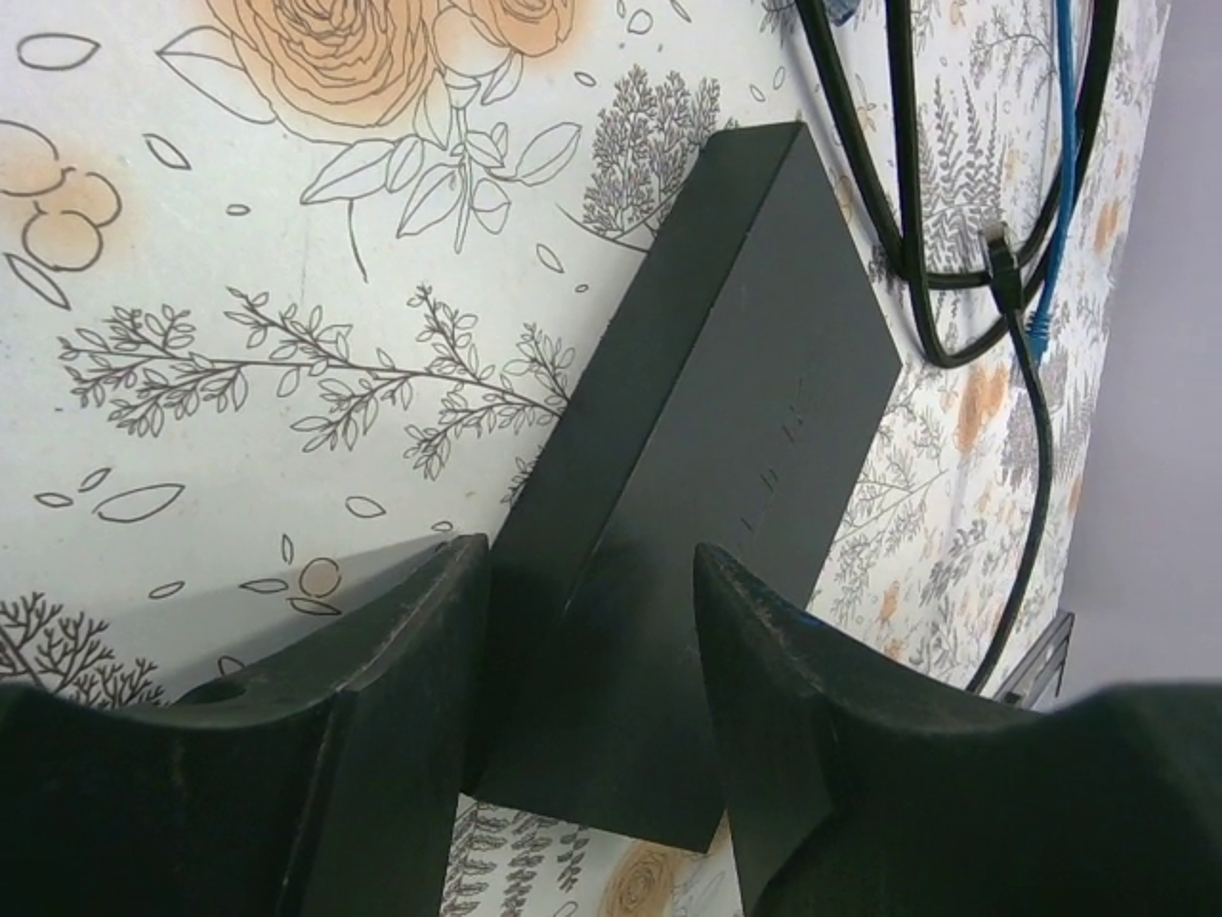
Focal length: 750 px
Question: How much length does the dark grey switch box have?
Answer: 6.1 in

